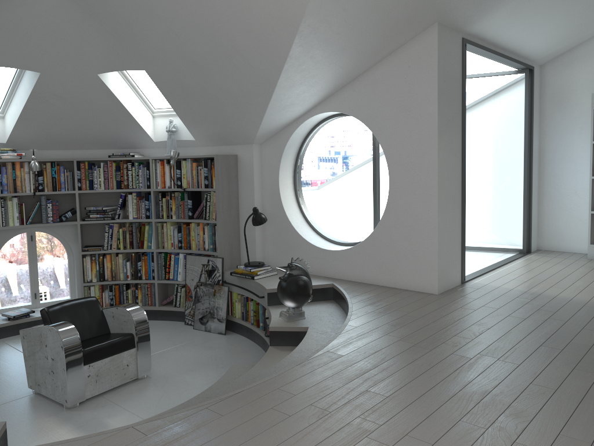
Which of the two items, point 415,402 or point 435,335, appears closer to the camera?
point 415,402

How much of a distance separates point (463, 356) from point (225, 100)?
11.2ft

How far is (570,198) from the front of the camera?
6.70 meters

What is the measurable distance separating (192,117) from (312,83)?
165 centimetres

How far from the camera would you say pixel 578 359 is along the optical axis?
3.14 m

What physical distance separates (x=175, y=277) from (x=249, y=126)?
2.15m

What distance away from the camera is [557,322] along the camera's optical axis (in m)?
3.86

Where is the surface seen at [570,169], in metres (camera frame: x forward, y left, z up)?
(6.67, -3.55, 0.50)

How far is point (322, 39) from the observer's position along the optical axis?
13.7ft

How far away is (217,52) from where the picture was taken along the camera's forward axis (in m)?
4.55

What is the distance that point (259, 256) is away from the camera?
6.16 meters

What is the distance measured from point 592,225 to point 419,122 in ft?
80.0

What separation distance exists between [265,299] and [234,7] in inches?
109

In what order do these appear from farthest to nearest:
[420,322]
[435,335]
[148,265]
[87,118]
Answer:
[148,265] → [87,118] → [420,322] → [435,335]

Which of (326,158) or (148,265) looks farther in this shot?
(326,158)

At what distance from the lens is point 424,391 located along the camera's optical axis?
9.01 feet

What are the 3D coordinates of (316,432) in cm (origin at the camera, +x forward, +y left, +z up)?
(235, -9, -103)

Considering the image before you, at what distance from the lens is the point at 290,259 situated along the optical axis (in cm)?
593

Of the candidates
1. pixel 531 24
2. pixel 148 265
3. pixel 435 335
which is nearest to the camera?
pixel 435 335

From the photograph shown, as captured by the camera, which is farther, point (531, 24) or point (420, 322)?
point (531, 24)

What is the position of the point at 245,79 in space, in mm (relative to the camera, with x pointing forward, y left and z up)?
(4796, 479, 1190)

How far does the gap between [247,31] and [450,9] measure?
1749 mm

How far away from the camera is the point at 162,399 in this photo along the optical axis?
4.27 meters
